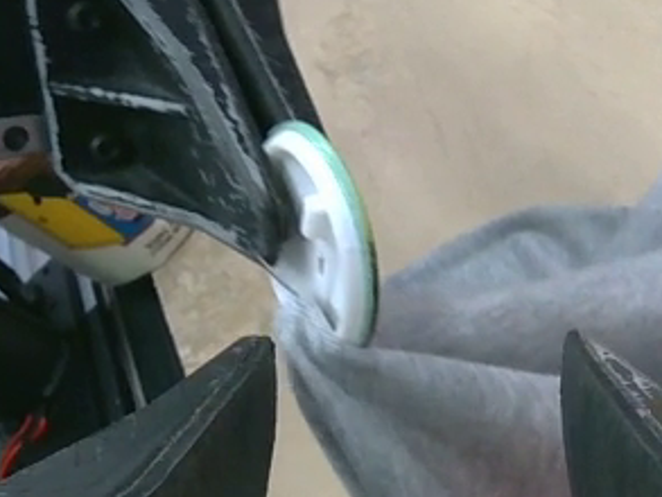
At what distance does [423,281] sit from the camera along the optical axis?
40.2cm

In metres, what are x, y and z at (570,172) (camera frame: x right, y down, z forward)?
(0.105, -0.033, 0.383)

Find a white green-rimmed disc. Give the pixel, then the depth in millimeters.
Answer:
(324,254), 151 millimeters

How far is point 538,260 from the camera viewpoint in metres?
0.364

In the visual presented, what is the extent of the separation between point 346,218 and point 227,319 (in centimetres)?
34.7

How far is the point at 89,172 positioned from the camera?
0.692 feet

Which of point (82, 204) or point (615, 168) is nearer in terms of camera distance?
point (615, 168)

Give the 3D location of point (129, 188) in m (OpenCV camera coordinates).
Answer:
(-0.044, -0.013, 0.201)

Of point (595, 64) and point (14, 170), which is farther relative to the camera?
point (14, 170)

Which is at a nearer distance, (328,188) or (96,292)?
(328,188)

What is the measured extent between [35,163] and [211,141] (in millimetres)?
344

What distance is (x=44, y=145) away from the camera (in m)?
0.221

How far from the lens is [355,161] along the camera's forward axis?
484mm

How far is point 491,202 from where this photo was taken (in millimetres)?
405

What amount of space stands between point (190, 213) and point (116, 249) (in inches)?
14.41

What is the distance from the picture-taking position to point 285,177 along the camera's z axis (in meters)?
0.158

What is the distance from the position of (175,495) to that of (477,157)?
35.4 cm

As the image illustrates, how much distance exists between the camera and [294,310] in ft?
0.531
